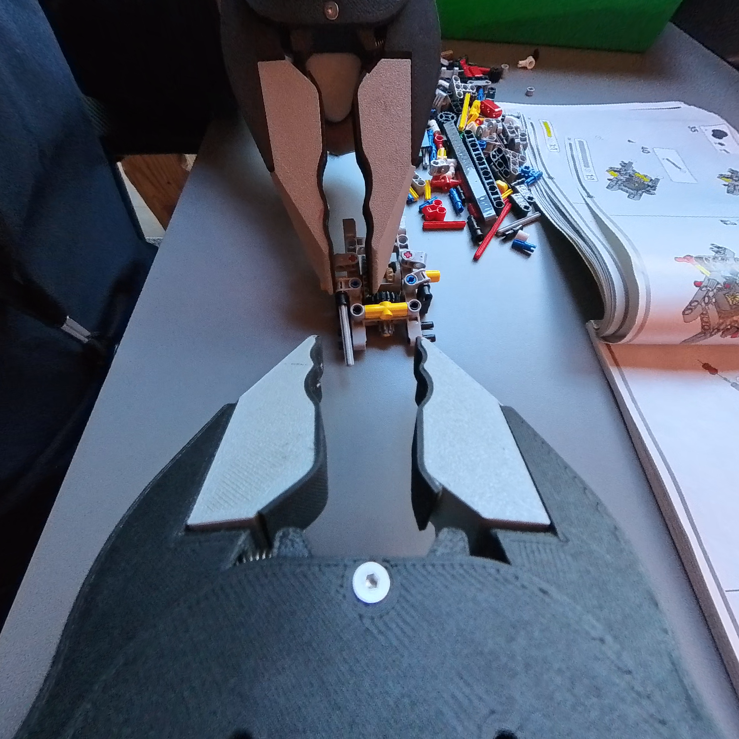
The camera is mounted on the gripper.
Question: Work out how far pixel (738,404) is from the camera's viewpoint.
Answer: Its depth is about 16.8 centimetres.

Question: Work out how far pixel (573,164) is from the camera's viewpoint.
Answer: Its depth is about 25.8 centimetres.

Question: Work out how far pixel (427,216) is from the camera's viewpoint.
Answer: Its depth is about 22.9 centimetres.

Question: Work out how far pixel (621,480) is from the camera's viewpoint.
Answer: Its depth is about 15.6 centimetres.

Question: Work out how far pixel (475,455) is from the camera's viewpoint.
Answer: Its depth is about 7.7 centimetres.

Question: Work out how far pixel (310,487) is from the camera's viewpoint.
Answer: Its depth is about 7.0 centimetres.

